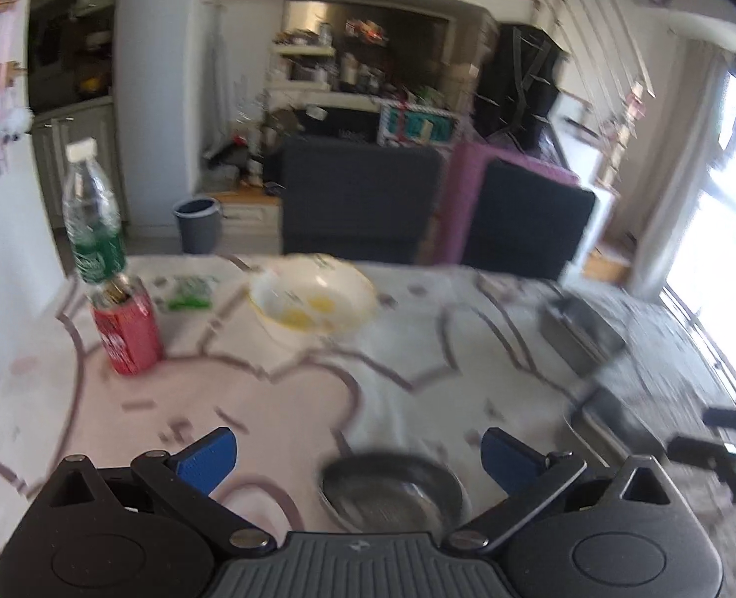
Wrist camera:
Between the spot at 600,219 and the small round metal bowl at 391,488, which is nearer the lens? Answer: small round metal bowl at 391,488
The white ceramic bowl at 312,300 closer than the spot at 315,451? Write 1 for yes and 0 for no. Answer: 0
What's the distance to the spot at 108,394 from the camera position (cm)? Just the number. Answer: 31.4
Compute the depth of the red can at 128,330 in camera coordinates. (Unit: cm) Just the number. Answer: 31.0
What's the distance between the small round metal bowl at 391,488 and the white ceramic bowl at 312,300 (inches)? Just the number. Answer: 10.5
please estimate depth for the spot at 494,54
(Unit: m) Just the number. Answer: 1.514
